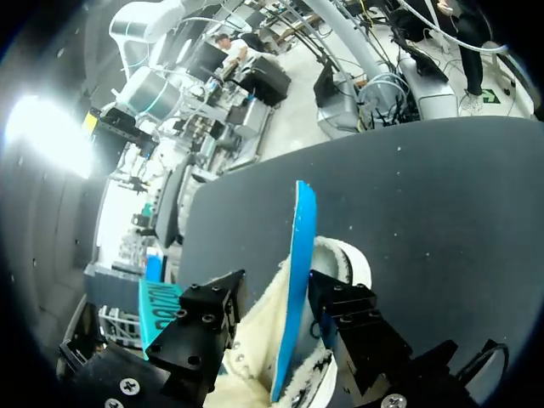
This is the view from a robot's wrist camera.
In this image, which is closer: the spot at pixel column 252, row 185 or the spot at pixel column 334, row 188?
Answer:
spot at pixel column 334, row 188
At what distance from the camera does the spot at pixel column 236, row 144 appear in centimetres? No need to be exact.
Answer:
220
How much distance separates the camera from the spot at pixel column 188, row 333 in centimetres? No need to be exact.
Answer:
5
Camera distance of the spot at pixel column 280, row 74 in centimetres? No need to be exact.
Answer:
177
